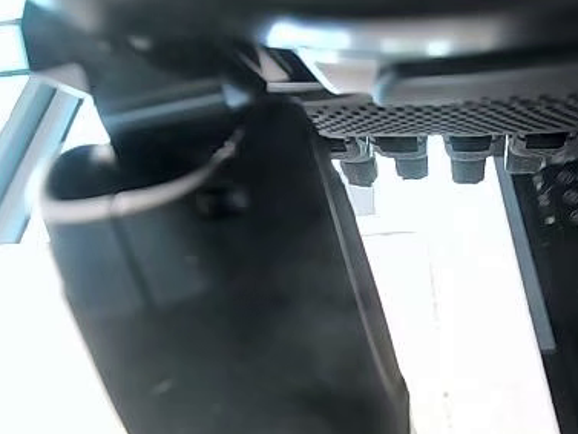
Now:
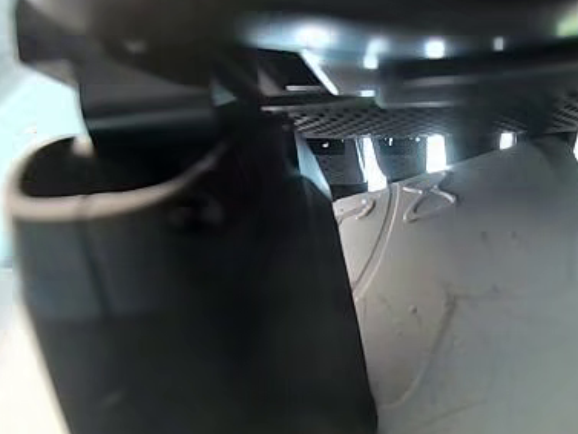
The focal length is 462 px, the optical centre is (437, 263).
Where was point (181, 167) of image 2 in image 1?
on the gripper
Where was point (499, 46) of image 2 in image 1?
on the gripper
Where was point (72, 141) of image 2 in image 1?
on the gripper
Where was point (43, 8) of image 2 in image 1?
on the gripper
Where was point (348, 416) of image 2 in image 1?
on the gripper
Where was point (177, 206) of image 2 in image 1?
on the gripper
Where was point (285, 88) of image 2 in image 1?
on the gripper
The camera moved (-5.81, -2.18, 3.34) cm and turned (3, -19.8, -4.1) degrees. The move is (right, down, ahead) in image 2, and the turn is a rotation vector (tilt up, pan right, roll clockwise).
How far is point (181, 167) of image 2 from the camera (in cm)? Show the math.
In image 1: it moves with the camera, so can't triangulate
Estimated depth ≈ 5.0 cm
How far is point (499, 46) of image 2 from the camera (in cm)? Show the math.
In image 1: it moves with the camera, so can't triangulate
Estimated depth ≈ 5.0 cm
